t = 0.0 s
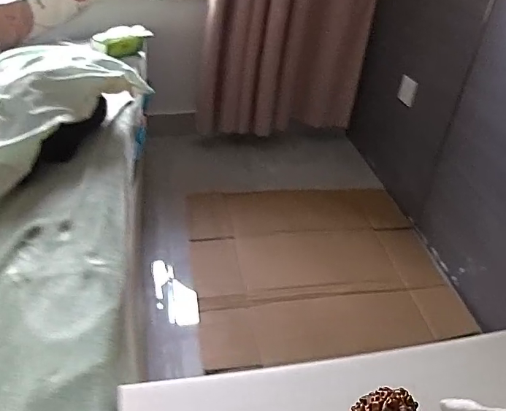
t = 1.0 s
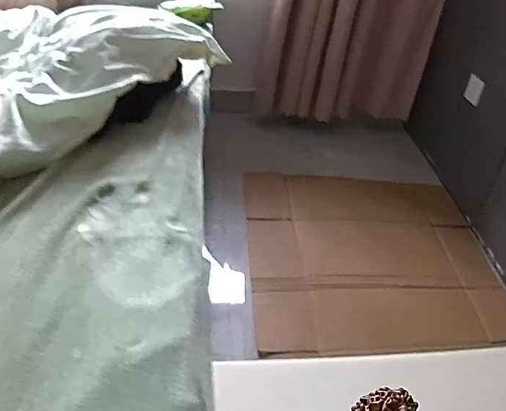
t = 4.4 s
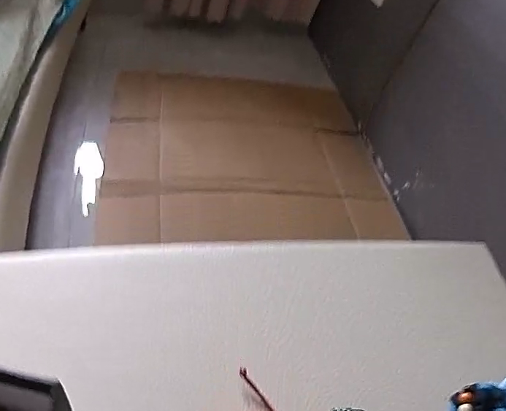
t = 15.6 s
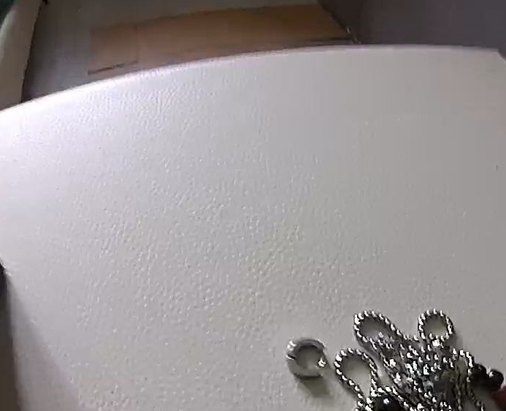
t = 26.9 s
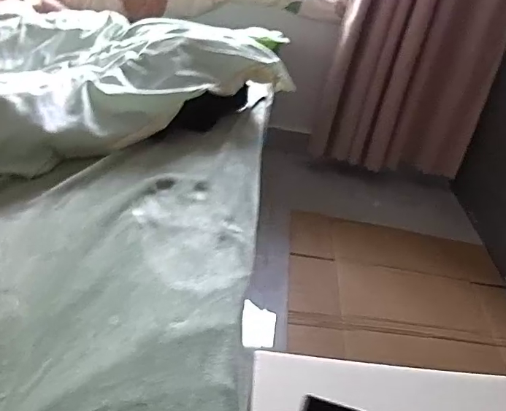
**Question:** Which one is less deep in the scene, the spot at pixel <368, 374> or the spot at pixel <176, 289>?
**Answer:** the spot at pixel <368, 374>

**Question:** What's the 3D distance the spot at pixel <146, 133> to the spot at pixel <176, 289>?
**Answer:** 0.32 metres

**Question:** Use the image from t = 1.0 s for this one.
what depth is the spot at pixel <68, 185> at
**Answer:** 0.54 metres

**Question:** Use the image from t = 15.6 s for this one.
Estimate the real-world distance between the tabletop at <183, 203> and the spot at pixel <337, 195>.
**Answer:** 0.06 metres

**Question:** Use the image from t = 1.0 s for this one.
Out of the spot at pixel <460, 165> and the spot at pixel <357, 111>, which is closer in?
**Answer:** the spot at pixel <460, 165>

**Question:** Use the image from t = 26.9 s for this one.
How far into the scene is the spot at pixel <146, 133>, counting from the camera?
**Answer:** 0.63 metres

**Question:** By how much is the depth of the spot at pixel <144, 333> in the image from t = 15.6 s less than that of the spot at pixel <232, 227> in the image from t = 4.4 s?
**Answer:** 0.77 metres

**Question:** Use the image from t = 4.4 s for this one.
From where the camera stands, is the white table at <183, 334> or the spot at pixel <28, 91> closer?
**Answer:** the white table at <183, 334>

